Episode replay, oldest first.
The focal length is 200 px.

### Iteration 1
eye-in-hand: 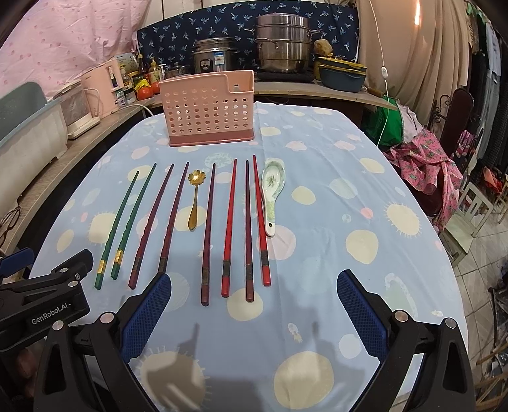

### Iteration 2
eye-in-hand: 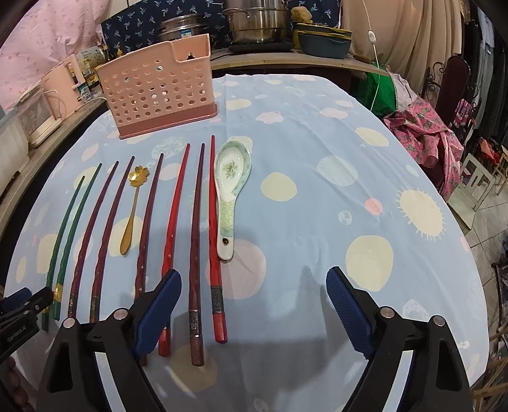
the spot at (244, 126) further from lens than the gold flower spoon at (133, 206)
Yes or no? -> yes
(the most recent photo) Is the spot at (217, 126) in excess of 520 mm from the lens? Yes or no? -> no
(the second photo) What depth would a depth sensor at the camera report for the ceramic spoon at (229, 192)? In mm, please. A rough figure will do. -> 194 mm
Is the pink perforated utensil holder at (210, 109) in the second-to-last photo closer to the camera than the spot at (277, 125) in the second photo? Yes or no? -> no
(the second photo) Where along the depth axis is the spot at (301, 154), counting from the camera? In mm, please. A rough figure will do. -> 227 mm
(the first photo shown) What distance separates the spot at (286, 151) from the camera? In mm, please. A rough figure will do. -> 377 mm
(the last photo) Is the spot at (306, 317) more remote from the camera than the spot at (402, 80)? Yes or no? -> no
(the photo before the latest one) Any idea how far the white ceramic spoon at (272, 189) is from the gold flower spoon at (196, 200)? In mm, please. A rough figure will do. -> 109 mm
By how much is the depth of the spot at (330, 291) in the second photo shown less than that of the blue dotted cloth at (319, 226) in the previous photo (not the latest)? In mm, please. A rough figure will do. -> 140 mm
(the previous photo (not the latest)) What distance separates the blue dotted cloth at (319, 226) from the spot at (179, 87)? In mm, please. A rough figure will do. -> 347 mm
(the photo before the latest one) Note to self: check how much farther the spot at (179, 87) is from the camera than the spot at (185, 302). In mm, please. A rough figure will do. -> 149 mm
